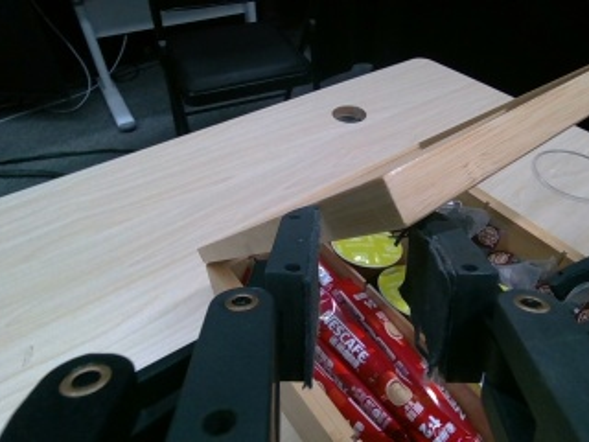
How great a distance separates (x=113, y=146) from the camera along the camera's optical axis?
168.5 cm

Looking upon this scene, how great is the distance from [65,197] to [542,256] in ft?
1.55

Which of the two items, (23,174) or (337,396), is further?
(23,174)

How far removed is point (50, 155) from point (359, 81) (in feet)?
4.75

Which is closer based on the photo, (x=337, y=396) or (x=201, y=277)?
(x=337, y=396)

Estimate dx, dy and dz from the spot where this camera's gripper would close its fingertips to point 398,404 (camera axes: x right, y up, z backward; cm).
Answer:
(3.6, -9.1, -9.7)

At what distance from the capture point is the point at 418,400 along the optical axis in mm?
207

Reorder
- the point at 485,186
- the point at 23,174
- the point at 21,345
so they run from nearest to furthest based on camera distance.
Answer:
1. the point at 21,345
2. the point at 485,186
3. the point at 23,174

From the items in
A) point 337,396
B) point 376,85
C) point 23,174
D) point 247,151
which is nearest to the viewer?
point 337,396

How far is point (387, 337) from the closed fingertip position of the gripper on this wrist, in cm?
14.9

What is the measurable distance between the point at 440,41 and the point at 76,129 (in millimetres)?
1512

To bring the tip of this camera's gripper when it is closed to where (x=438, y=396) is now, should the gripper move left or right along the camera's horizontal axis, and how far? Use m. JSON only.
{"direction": "right", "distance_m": 0.060}

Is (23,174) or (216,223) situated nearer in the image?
(216,223)

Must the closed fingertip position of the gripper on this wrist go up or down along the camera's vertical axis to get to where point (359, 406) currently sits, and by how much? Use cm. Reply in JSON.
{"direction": "down", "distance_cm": 9.6}

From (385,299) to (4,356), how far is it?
0.29 metres

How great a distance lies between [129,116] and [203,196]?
151.8 centimetres

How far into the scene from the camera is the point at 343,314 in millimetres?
246

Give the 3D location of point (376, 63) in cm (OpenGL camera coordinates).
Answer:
(37.0, 70.6, -176.2)

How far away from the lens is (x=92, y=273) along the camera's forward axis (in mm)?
381

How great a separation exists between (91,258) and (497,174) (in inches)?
17.94

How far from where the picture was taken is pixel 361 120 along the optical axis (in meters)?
0.56

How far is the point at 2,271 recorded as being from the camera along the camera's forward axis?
387mm

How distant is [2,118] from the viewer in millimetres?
1854

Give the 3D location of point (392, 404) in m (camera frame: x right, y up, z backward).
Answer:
(0.053, -0.099, -0.210)

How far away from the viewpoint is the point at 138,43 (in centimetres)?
219.3

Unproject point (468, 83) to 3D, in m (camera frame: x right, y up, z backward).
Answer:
(0.291, 0.229, -0.641)

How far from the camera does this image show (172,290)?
0.36m
